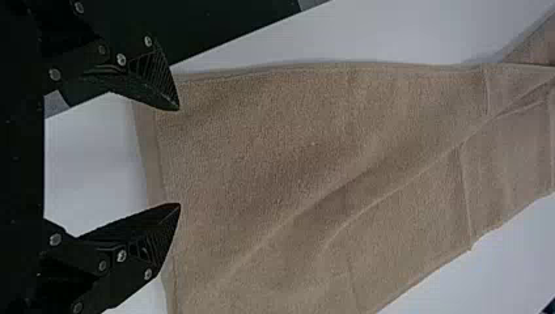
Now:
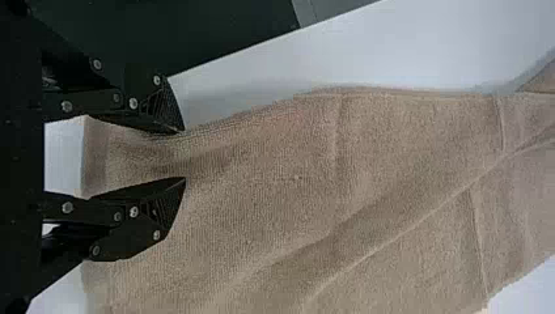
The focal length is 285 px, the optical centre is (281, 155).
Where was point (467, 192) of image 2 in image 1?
[456, 152]
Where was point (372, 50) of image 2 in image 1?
[375, 23]
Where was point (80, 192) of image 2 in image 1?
[139, 148]
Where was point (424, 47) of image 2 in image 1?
[421, 19]
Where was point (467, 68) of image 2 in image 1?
[458, 38]
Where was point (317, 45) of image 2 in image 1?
[329, 19]
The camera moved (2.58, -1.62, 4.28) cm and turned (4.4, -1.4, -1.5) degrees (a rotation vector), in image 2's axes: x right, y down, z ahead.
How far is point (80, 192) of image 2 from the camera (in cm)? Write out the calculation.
Same point in image 1: (139, 148)
Lens distortion: small
With the camera's turn undone = (139, 148) rotated by (-4.4, 1.4, 1.5) degrees = (147, 166)
Disparity in x = 147 - 80 = 67 px
Pixels from centre = 147 - 281 = -134 px
Depth = (focal length × move right - pixels from centre × move ahead) / disparity = (285 × 2.58 - (-134) × 4.28) / 67 = (735.3 - (-573.52)) / 67 = 1308.82 / 67 = 19.5 cm
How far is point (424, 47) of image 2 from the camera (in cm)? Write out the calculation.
Same point in image 1: (421, 19)
Lens distortion: small
With the camera's turn undone = (421, 19) rotated by (-4.4, 1.4, 1.5) degrees = (428, 47)
Disparity in x = 428 - 424 = 4 px, too small to triangulate
Depth ≈ 28.2 cm
